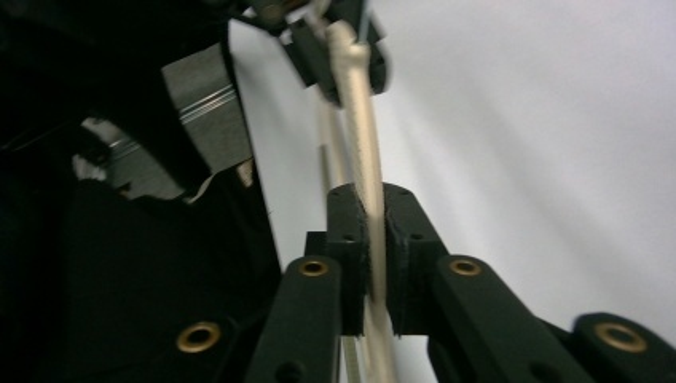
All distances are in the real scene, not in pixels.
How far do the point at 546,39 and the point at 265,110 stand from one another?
0.727 feet

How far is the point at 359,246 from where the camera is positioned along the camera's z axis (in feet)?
0.261

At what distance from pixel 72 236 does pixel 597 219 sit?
0.365m

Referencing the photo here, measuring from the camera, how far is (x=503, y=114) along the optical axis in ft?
0.744

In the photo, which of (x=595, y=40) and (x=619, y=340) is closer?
(x=619, y=340)

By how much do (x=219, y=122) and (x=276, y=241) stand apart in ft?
3.616

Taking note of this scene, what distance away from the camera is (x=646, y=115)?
7.81 inches

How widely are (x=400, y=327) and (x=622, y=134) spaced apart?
0.198 meters

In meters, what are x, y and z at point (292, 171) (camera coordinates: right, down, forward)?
(-0.033, -0.014, 0.255)

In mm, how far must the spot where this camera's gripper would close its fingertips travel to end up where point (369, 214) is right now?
19

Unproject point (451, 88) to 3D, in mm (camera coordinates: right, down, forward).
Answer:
(83, -74, 250)

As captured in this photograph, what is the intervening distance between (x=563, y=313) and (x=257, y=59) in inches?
12.42

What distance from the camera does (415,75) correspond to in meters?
0.267

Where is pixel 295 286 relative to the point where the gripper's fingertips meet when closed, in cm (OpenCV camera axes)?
(-1.7, 1.2, -4.5)

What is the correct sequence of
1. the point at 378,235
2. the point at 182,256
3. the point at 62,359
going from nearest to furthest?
the point at 378,235 < the point at 62,359 < the point at 182,256

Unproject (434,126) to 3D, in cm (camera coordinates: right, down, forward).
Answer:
(6.7, -4.4, 23.8)

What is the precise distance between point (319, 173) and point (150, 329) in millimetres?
173

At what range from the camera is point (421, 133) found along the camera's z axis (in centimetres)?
23.8

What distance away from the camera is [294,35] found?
12.3cm

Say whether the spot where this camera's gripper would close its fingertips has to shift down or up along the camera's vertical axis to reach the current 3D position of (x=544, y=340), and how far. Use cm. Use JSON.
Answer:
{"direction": "down", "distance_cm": 1.6}

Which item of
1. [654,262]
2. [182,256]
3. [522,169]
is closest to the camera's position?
[654,262]

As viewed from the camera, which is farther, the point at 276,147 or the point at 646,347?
the point at 276,147

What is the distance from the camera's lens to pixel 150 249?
306mm

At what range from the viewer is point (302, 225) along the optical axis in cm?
22.9

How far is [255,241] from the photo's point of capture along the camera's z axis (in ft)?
1.102

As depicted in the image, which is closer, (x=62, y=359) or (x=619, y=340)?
(x=619, y=340)

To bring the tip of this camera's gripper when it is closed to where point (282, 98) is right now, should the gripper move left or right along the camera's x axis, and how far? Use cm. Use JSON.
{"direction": "left", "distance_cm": 5.6}
